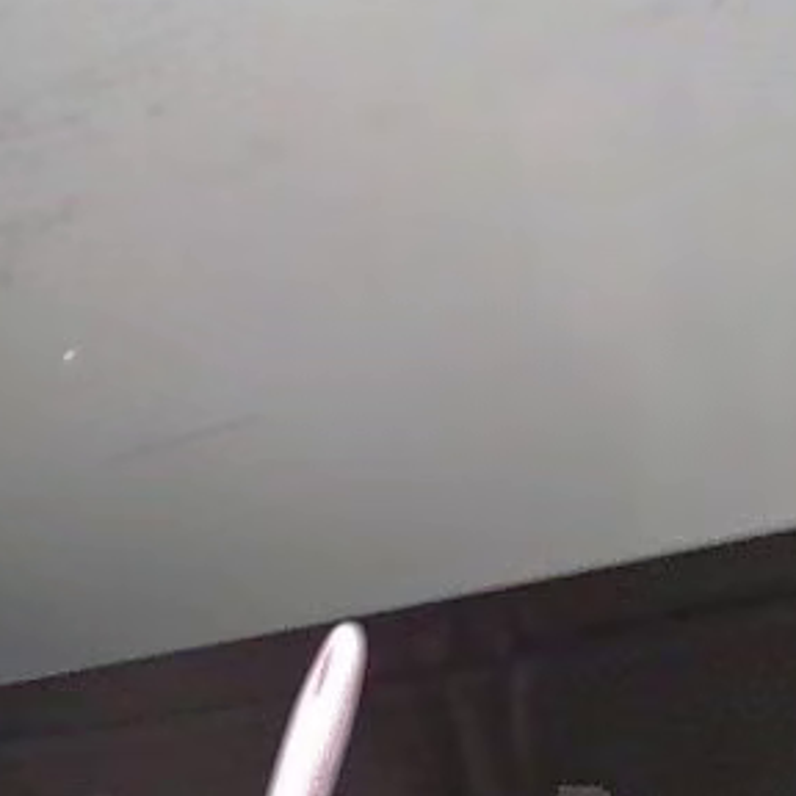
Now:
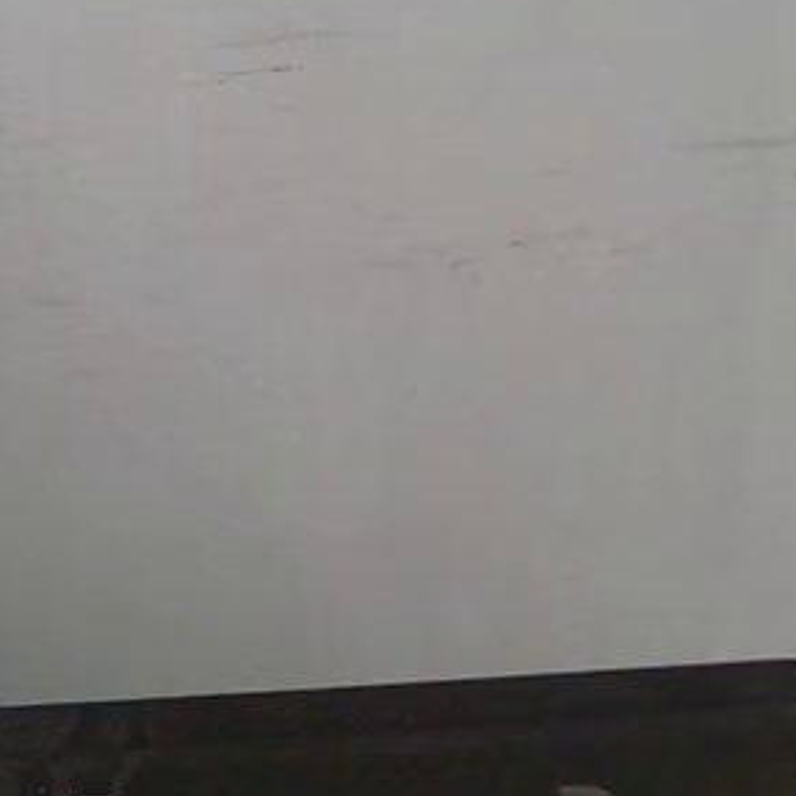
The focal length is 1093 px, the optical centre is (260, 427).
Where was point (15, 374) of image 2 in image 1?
[254, 231]
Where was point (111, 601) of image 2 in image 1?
[397, 431]
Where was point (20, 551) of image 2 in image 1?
[297, 402]
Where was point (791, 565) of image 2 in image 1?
out of view
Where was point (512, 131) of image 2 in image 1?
out of view
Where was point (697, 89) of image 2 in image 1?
out of view
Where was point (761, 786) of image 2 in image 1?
out of view
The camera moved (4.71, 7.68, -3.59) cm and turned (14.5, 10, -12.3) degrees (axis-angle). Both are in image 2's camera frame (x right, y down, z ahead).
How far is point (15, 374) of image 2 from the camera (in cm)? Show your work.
Same point in image 1: (254, 231)
Lens distortion: small
With the camera's turn undone = (254, 231) rotated by (-14.5, -10, 12.3) degrees = (75, 490)
Shift in y = 490 − 374 = 116 px
Pixels from centre = 490 − 427 = 63 px
Depth = (focal length × move down − pixels from centre × move ahead) ÷ shift = (1093 × 7.68 − 63 × (-3.59)) ÷ 116 = (8394.24 − (-226.17)) ÷ 116 = 8620.41 ÷ 116 = 74.3 cm
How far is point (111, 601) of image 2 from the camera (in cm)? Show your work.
Same point in image 1: (397, 431)
Lens distortion: small
With the camera's turn undone = (397, 431) rotated by (-14.5, -10, 12.3) degrees = (173, 721)
Shift in y = 721 − 601 = 120 px
Pixels from centre = 721 − 427 = 294 px
Depth = (focal length × move down − pixels from centre × move ahead) ÷ shift = (1093 × 7.68 − 294 × (-3.59)) ÷ 120 = (8394.24 − (-1055.46)) ÷ 120 = 9449.7 ÷ 120 = 78.7 cm
